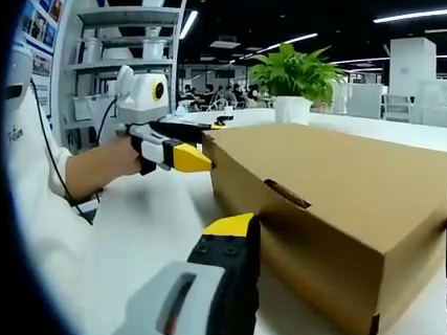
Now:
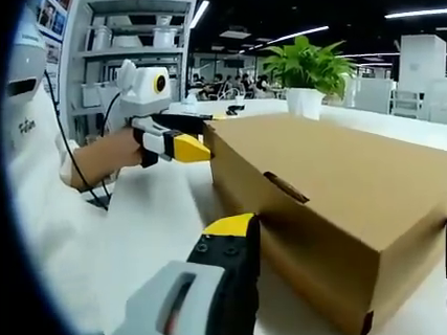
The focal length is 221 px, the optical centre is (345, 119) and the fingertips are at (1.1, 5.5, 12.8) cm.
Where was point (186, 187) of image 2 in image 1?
[186, 199]
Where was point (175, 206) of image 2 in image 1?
[174, 217]
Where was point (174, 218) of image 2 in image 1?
[173, 228]
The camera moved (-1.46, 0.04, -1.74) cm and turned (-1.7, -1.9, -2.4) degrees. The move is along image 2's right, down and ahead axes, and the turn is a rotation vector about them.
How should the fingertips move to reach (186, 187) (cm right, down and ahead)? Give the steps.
Match in image 1: (186, 199)
Lens distortion: too large to triangulate
Depth by eye ≈ 24.5 cm
Right of the camera ≈ -22.7 cm
Down from the camera ≈ 9.8 cm
From the fingertips = (right, down, depth) − fingertips = (-22.7, 9.8, 24.5) − (1.1, 5.5, 12.8) = (-23.8, 4.3, 11.7) cm
Is that point where the fingertips would close? no
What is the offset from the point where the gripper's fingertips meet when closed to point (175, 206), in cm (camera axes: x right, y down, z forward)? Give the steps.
Match in image 1: (174, 217)
Lens distortion: too large to triangulate
Depth by eye ≈ 19.4 cm
Right of the camera ≈ -20.8 cm
Down from the camera ≈ 10.6 cm
From the fingertips = (right, down, depth) − fingertips = (-20.8, 10.6, 19.4) − (1.1, 5.5, 12.8) = (-21.9, 5.1, 6.6) cm
Is that point where the fingertips would close? no
